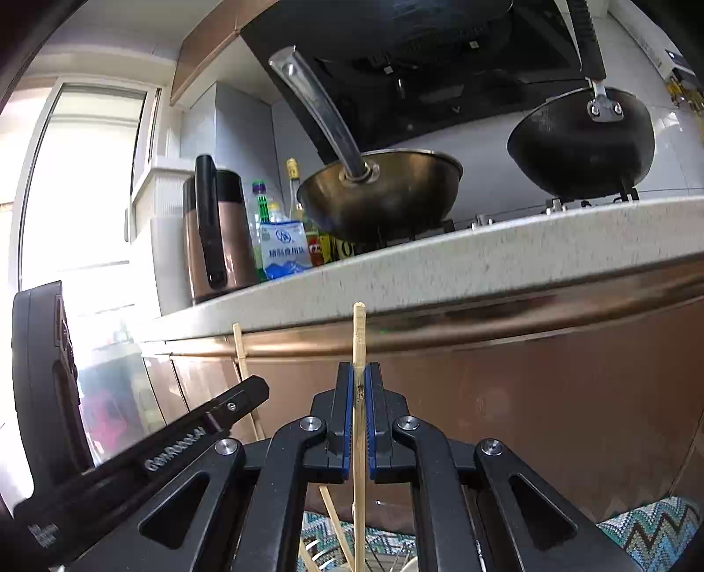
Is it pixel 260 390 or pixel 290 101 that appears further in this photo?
pixel 290 101

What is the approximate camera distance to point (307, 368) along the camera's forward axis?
0.862 ft

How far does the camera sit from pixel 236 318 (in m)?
0.295

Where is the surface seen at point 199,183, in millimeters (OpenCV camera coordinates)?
(-260, -190, 358)

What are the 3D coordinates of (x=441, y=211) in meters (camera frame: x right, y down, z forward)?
(0.147, -0.157, 0.450)

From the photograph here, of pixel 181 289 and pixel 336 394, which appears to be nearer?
pixel 336 394

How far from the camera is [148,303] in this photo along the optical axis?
1.553 ft

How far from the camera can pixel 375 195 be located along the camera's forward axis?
15.71 inches

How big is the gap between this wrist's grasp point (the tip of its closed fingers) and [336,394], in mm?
35

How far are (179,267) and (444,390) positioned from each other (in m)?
0.533

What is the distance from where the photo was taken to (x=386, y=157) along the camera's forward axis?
0.351 m

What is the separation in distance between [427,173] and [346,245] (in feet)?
1.329

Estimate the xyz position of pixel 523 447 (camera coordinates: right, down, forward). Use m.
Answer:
(0.140, 0.126, 0.175)

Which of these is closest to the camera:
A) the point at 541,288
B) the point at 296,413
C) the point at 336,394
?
the point at 336,394

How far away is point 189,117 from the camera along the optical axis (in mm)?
730

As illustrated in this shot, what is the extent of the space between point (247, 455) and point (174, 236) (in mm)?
560

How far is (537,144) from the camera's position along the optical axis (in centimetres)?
29.6

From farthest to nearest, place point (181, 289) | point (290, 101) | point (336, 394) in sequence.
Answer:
point (290, 101), point (181, 289), point (336, 394)

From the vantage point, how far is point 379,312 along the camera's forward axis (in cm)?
21.3

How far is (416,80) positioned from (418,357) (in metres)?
0.726

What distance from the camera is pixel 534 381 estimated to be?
16.6 centimetres

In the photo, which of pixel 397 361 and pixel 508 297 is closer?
pixel 508 297

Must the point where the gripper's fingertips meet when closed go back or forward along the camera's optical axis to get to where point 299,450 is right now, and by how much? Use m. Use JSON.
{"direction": "back", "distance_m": 0.062}

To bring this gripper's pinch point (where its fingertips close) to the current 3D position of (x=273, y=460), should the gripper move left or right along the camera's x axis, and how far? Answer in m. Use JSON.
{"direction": "left", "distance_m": 0.024}

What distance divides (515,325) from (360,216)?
1.110 feet

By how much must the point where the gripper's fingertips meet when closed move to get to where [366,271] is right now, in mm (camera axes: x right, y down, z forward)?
(5, -58, 79)

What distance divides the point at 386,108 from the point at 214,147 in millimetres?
543
